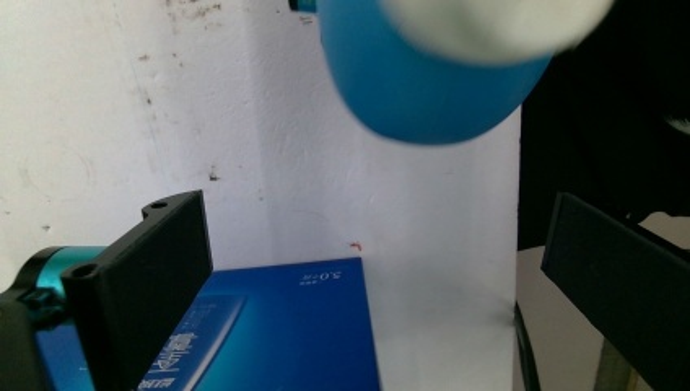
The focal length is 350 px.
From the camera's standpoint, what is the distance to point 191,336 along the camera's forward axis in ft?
0.756

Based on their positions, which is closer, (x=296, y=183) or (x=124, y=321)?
(x=124, y=321)

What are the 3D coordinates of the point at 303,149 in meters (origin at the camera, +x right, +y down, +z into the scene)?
(-0.032, -0.037, 0.287)

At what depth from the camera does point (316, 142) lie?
0.939 ft

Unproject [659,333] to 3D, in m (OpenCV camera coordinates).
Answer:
(0.060, 0.026, 0.067)

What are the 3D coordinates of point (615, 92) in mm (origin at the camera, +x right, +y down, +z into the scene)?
(252, -95, 322)

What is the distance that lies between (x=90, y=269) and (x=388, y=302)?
29.4cm

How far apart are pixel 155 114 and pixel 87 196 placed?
95mm

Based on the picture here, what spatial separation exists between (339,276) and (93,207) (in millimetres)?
217

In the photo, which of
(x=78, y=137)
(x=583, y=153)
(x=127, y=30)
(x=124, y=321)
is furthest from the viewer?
(x=583, y=153)

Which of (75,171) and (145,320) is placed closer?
(145,320)

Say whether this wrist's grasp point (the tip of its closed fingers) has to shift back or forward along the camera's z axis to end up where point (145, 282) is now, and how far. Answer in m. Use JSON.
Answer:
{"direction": "back", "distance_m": 0.041}

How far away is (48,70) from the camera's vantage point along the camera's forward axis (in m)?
0.266

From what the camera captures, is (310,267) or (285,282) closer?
(285,282)

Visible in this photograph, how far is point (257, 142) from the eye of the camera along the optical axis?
285mm

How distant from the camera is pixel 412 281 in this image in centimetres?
32.4

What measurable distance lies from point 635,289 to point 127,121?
31.9cm

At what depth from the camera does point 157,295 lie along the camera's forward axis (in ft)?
0.247

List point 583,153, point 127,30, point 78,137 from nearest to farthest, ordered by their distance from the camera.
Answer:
point 127,30 < point 78,137 < point 583,153

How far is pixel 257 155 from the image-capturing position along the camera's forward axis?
0.945 feet

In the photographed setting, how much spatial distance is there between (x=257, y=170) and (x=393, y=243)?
0.133 metres

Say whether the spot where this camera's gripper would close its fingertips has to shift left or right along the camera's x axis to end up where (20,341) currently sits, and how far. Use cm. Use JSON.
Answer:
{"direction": "left", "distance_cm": 6.2}

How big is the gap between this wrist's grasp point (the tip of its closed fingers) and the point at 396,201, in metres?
0.193

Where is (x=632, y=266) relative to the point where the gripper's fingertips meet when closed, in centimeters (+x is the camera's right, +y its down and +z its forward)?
(4.9, 0.8, -4.0)

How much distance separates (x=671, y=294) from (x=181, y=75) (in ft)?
0.973

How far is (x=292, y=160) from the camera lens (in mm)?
290

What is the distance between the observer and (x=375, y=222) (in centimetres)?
30.7
